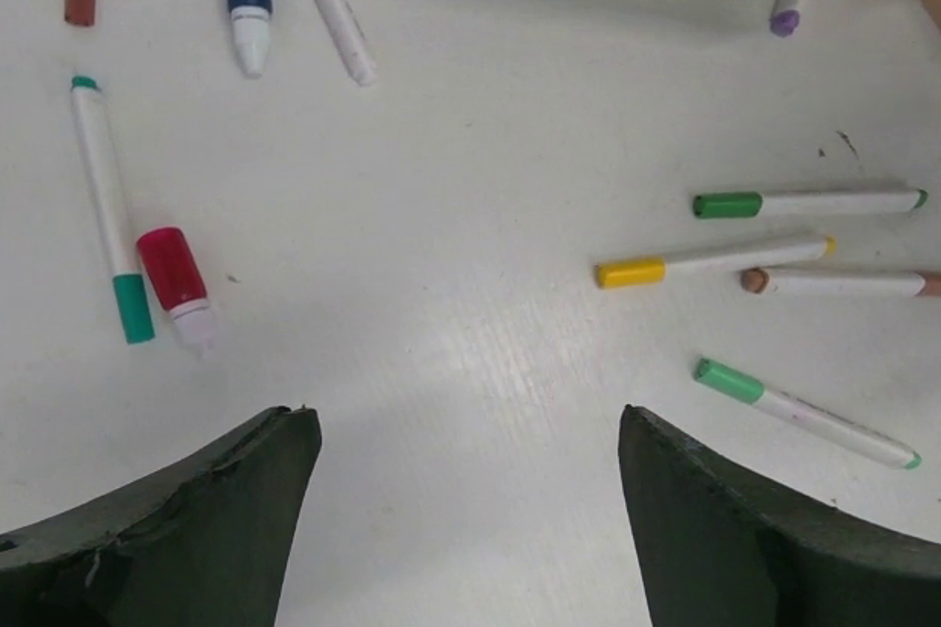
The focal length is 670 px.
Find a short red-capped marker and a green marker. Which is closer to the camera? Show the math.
Short red-capped marker: pixel (165, 246), depth ≈ 28.8 cm
Green marker: pixel (717, 376), depth ≈ 32.5 cm
Comparison: 28.8 < 32.5
Closer: short red-capped marker
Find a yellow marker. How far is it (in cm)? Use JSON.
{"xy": [789, 249], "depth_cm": 32.9}
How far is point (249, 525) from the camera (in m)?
0.111
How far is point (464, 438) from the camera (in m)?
0.317
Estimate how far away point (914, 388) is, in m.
0.344
